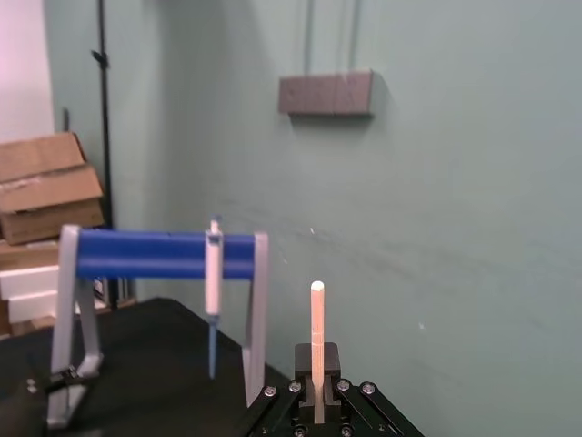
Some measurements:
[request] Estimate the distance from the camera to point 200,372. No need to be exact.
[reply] 0.65 m
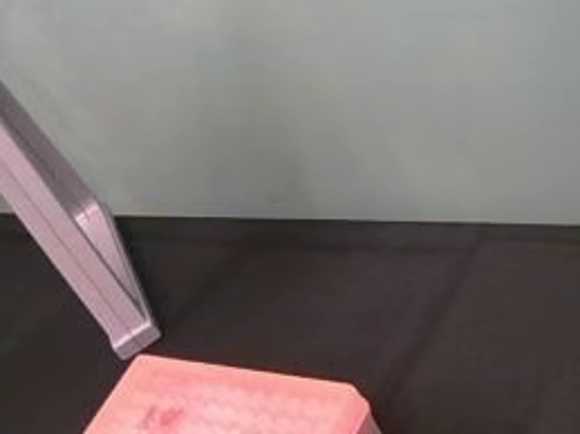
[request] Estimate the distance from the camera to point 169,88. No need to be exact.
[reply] 0.94 m
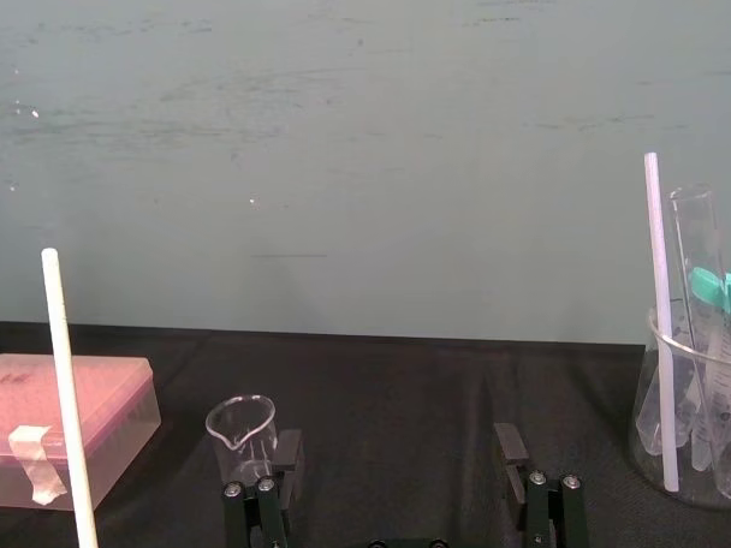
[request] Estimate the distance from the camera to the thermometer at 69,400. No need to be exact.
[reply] 0.16 m
